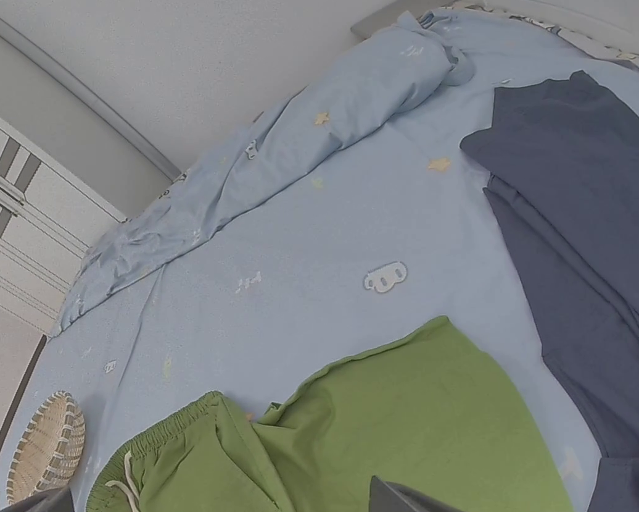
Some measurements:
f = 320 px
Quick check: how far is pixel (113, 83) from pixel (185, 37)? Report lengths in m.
0.44 m
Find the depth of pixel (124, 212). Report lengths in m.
1.29 m
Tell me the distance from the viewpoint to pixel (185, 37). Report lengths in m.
1.29 m
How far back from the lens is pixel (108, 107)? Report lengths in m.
1.40 m
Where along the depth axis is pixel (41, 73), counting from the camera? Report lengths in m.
1.14 m
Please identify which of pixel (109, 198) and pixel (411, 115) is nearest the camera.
pixel (411, 115)
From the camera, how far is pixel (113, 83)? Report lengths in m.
1.34 m
